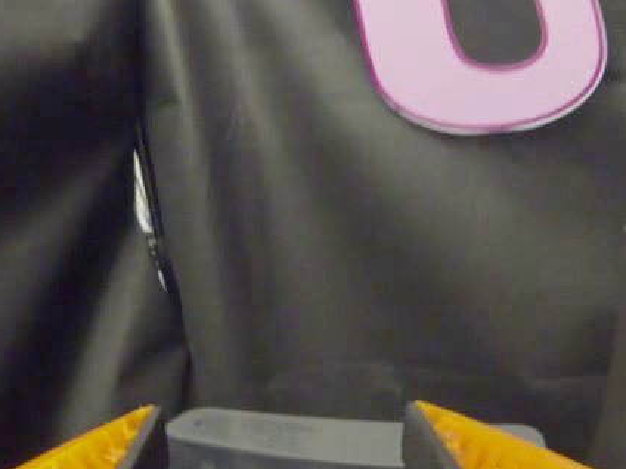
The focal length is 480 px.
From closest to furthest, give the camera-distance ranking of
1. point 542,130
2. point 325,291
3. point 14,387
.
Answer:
1. point 14,387
2. point 542,130
3. point 325,291

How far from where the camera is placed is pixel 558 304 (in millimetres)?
503

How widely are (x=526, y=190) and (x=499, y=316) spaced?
0.552 feet

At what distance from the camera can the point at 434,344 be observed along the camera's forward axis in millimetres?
569

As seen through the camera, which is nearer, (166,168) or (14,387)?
(14,387)

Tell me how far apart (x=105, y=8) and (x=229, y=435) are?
1.913 feet

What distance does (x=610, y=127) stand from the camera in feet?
1.480

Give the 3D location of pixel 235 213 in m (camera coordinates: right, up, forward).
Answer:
(-0.103, 0.032, 0.637)

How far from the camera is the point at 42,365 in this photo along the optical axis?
434mm

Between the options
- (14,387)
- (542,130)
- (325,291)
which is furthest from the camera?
(325,291)

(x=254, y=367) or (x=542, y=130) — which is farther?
(x=254, y=367)

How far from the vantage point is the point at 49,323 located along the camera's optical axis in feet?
1.480

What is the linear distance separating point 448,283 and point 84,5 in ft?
1.889

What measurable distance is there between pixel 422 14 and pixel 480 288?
0.370 m

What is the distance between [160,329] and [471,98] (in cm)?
52.0

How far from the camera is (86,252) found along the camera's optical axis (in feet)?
1.706

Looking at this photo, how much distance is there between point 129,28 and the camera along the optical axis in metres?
0.551

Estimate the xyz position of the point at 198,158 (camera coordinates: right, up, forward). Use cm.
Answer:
(-15.0, 11.5, 61.8)

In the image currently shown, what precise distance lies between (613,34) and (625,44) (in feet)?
0.061

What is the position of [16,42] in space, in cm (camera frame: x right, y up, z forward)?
(-28.5, 21.3, 37.0)

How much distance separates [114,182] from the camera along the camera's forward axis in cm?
57.0

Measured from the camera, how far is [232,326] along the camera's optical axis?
661 millimetres

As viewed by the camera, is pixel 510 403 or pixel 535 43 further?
pixel 510 403
